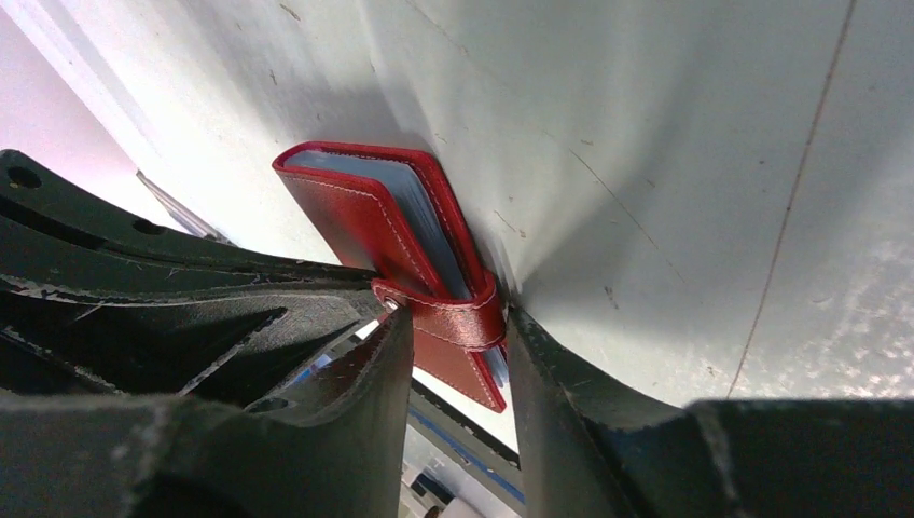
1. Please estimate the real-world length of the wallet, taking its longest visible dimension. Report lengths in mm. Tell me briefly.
Somewhere around 92 mm.
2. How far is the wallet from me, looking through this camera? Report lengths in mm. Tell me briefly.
It's roughly 127 mm from the lens.
